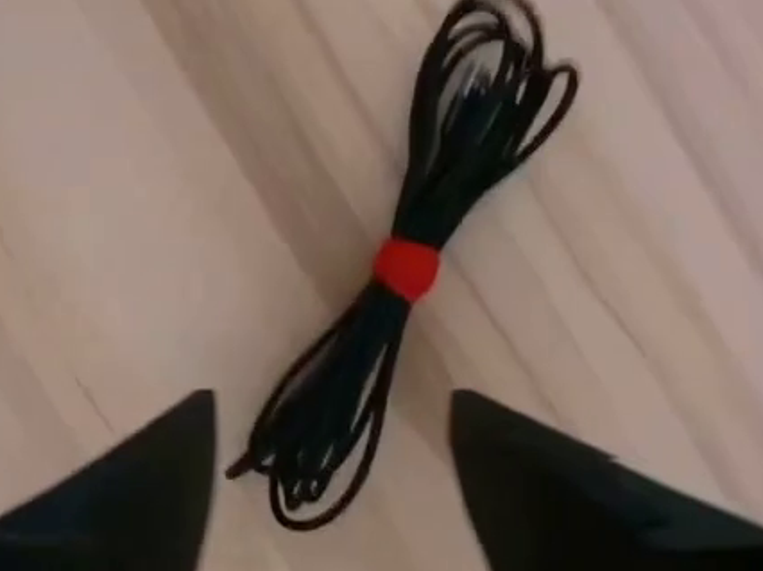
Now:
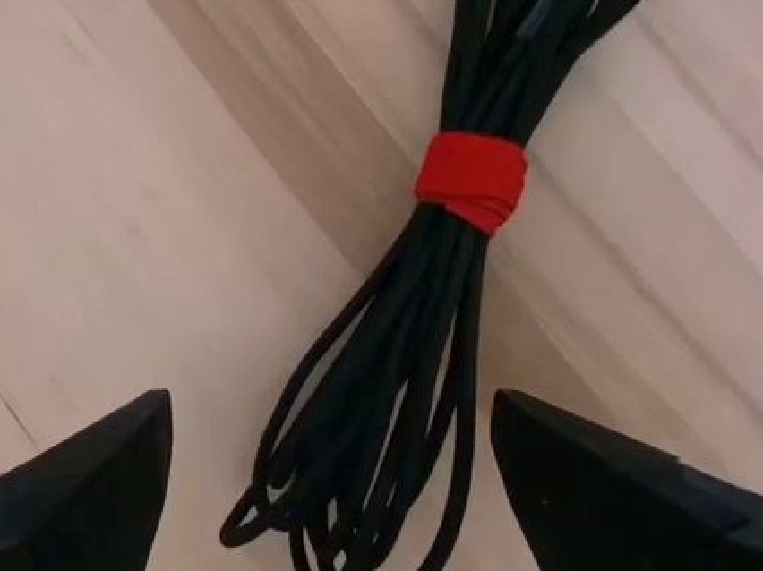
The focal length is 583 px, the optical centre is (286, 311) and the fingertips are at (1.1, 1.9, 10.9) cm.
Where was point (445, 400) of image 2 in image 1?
[369, 404]
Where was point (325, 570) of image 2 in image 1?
[287, 503]
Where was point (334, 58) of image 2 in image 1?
[318, 148]
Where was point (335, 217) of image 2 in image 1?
[309, 260]
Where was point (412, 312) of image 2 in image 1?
[357, 348]
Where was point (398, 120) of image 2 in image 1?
[357, 199]
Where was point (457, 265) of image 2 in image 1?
[389, 320]
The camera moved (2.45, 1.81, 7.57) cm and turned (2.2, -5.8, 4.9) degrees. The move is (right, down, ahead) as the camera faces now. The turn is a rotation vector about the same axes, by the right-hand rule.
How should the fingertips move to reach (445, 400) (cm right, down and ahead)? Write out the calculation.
Match in image 1: (369, 404)
Lens distortion: too large to triangulate
Depth by eye ≈ 13.8 cm
Right of the camera = (x - centre x) × depth / focal length = (445 - 286) × 13.8 / 583 = 3.8 cm
Down from the camera = (y - centre y) × depth / focal length = (400 - 311) × 13.8 / 583 = 2.1 cm
From the fingertips = (right, down, depth) - fingertips = (3.8, 2.1, 13.8) - (1.1, 1.9, 10.9) = (2.7, 0.2, 2.9) cm
Between the fingers? no
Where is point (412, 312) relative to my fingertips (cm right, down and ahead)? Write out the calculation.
Match in image 1: (357, 348)
Lens distortion: small
Corrected for the turn = (357, 348) rotated by (-2.2, 5.8, -4.9) degrees = (422, 363)
Shift in y = 363 - 312 = 51 px
Pixels from centre = 363 - 311 = 52 px
Depth = (focal length × move down - pixels from centre × move ahead) / shift = (583 × 1.81 - 52 × 7.57) / 51 = (1055.23 - 393.64) / 51 = 661.59 / 51 = 13.0 cm
Right of the camera = (x - centre x) × depth / focal length = (412 - 286) × 13.0 / 583 = 2.8 cm
Down from the camera = (y - centre y) × depth / focal length = (312 - 311) × 13.0 / 583 = 0.0 cm
From the fingertips = (right, down, depth) - fingertips = (2.8, 0.0, 13.0) - (1.1, 1.9, 10.9) = (1.7, -1.9, 2.1) cm
Between the fingers? no
